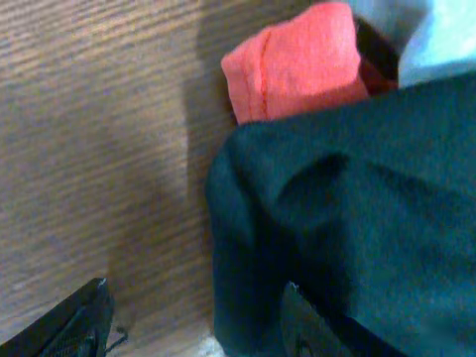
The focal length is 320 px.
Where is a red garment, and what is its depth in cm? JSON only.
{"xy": [292, 67], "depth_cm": 8.9}
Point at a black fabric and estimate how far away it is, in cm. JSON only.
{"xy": [362, 189], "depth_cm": 8.1}
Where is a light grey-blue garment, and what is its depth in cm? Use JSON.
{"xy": [450, 36], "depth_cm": 7.7}
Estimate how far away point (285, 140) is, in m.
0.086
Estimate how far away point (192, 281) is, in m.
0.106
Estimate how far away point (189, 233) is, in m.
0.106
